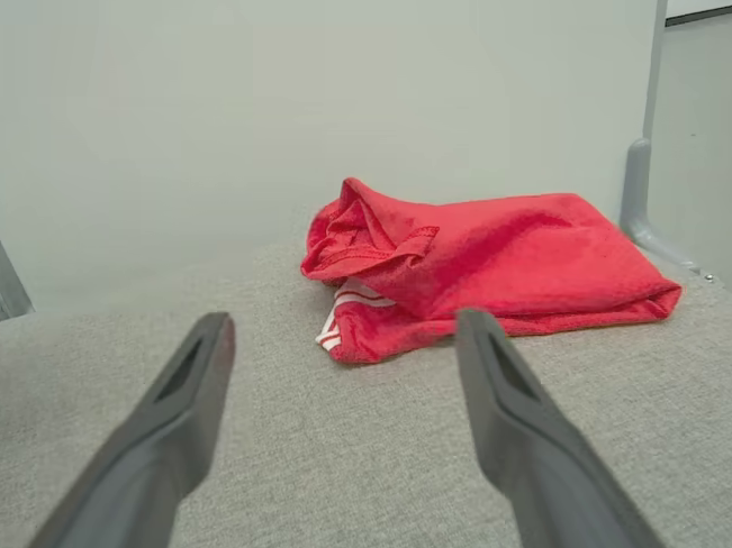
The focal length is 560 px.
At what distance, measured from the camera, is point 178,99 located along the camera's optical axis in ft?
2.165

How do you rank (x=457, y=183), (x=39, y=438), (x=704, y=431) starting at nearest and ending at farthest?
(x=704, y=431), (x=39, y=438), (x=457, y=183)

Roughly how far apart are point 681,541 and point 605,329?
134 mm

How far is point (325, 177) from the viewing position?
2.528 feet

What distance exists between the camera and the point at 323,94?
72.0 centimetres

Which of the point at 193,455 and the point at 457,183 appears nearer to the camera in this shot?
the point at 193,455

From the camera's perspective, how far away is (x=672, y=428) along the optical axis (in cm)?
25.3

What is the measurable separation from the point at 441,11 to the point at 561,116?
0.257 meters

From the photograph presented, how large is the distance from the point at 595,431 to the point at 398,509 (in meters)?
0.097

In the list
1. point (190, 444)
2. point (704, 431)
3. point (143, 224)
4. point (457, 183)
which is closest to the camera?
point (190, 444)

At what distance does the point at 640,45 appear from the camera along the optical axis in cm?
85.6

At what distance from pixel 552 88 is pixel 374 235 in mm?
601

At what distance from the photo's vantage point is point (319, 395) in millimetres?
289

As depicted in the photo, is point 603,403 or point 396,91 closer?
point 603,403

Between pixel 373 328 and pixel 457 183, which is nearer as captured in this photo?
pixel 373 328

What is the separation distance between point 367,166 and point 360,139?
1.57 inches

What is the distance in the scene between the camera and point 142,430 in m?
0.076

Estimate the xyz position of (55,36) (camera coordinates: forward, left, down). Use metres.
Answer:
(0.588, 0.344, -0.264)

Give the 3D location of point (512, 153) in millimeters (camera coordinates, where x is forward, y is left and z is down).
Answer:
(859, -219, -182)

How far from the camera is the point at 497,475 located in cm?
8.7

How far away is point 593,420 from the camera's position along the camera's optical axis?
0.857ft

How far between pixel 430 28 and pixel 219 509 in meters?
0.672

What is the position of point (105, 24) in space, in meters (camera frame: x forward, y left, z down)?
(0.600, 0.292, -0.281)
